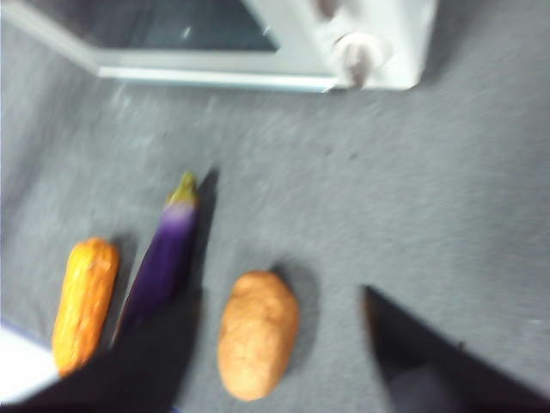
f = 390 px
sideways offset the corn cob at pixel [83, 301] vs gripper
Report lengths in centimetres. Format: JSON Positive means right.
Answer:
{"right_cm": -18.8}
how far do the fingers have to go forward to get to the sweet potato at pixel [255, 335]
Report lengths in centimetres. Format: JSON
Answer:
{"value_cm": 11.6}
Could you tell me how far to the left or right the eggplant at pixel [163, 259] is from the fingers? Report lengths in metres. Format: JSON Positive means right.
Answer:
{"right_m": -0.106}
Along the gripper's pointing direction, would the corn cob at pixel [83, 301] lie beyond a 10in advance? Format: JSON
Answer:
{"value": false}
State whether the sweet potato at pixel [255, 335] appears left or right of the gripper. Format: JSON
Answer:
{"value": "left"}
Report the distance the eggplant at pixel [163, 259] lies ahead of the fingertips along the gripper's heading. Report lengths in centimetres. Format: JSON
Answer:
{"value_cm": 20.2}
